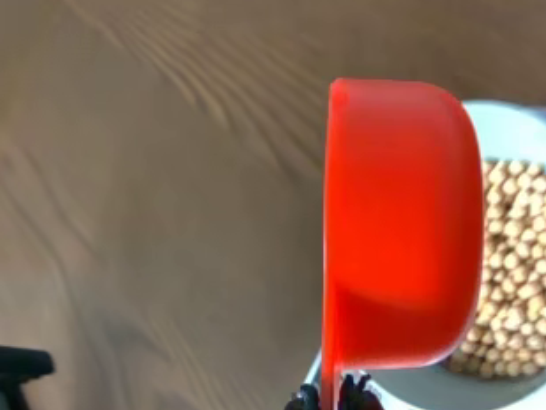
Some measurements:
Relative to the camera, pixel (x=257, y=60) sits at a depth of 45.8 cm.
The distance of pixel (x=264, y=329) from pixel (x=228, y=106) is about 18.5 cm.
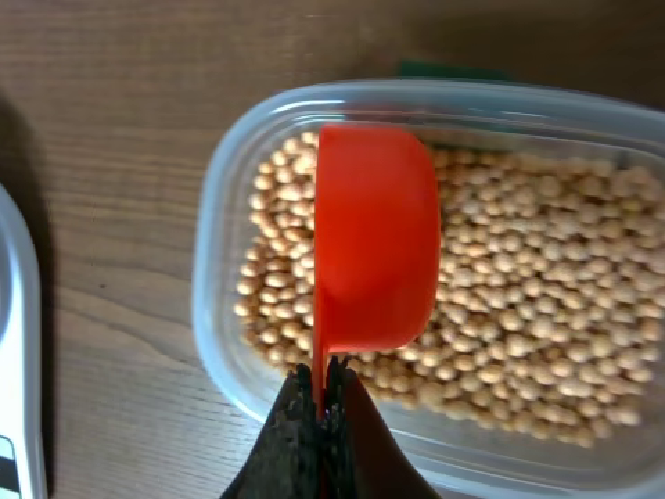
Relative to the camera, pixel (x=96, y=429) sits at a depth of 26.1 cm.
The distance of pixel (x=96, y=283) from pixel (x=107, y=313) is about 1.8 cm.
